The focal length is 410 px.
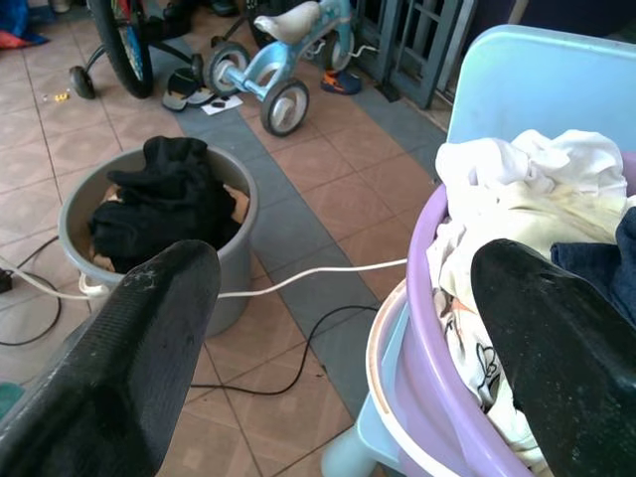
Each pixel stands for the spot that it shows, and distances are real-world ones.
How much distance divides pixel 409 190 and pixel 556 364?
1.065 m

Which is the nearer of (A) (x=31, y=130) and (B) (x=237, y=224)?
(B) (x=237, y=224)

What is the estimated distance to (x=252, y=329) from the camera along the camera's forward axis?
0.872 metres

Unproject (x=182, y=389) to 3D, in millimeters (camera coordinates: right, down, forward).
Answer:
(-27, 30, 78)

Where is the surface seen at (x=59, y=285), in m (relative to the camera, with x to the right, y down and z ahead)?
(-0.585, 0.108, 0.893)

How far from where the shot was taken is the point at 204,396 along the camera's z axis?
2.589 feet

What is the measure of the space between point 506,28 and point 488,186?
0.212 meters

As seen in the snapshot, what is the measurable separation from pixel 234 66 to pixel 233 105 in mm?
118

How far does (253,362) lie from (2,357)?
50.3 cm

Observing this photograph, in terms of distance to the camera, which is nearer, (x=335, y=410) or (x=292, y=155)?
(x=335, y=410)

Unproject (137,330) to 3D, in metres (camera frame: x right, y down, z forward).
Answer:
(-0.028, 0.014, 0.062)

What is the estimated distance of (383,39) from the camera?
1277 mm

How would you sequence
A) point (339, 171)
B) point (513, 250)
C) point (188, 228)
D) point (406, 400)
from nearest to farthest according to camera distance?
point (513, 250), point (406, 400), point (188, 228), point (339, 171)

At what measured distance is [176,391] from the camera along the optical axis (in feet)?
0.245

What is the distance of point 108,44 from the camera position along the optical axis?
1012 millimetres

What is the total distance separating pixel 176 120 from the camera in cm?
121.7

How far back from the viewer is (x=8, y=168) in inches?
41.99

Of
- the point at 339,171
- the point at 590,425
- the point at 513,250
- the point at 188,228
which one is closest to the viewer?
the point at 590,425

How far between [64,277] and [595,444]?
3.445ft

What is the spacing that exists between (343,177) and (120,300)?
3.510ft

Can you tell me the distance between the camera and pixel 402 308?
0.352 m

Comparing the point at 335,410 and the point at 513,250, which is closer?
the point at 513,250

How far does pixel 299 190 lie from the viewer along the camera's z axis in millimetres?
1084
